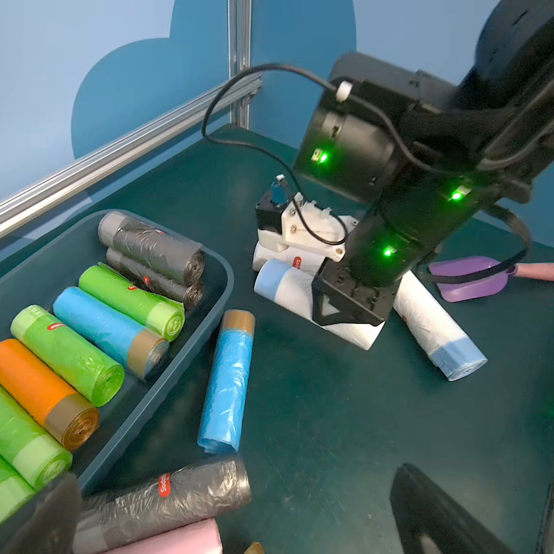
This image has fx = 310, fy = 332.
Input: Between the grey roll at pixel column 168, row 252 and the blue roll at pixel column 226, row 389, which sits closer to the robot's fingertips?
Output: the blue roll
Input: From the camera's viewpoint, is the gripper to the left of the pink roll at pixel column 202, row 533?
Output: no
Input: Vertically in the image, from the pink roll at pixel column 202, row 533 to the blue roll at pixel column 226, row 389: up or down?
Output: up
